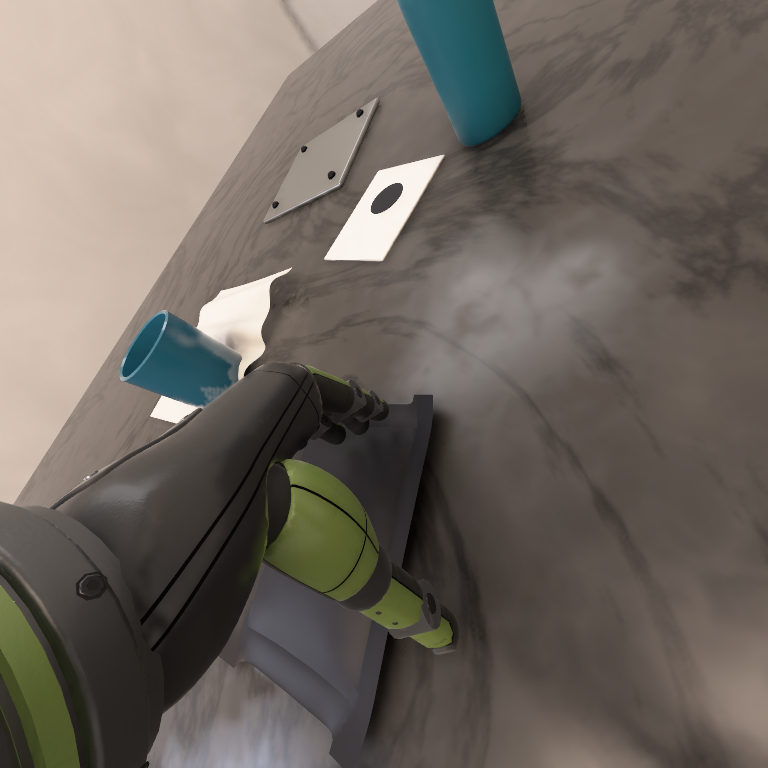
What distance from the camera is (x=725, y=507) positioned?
0.132 meters

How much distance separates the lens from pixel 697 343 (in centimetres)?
16.0

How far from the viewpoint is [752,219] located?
170 mm

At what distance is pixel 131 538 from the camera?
0.204 ft

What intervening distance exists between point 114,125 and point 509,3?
125.8 centimetres

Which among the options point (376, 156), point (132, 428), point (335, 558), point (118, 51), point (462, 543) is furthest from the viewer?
point (118, 51)

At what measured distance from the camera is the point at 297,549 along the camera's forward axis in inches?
3.64

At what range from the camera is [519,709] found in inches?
5.53

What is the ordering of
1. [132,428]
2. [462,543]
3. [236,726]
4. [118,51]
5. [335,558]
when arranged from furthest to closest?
[118,51] > [132,428] > [236,726] > [462,543] > [335,558]

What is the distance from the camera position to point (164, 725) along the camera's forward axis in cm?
24.0

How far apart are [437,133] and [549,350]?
31.5cm

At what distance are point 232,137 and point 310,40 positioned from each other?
0.653m

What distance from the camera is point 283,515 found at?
0.300 ft

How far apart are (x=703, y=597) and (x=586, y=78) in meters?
0.361

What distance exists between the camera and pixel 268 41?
1.436 meters

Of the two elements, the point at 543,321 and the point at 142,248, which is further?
the point at 142,248

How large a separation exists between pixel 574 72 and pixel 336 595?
16.30 inches

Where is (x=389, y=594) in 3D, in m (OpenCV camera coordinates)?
(0.002, 0.070, 0.117)

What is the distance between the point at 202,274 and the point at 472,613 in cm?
69.8

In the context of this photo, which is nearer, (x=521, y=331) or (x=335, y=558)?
(x=335, y=558)

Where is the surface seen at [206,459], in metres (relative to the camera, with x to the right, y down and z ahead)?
(-0.040, 0.017, 0.079)

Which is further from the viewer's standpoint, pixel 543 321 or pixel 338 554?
pixel 543 321

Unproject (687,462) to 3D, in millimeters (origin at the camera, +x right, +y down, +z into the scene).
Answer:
(124, 32, 144)
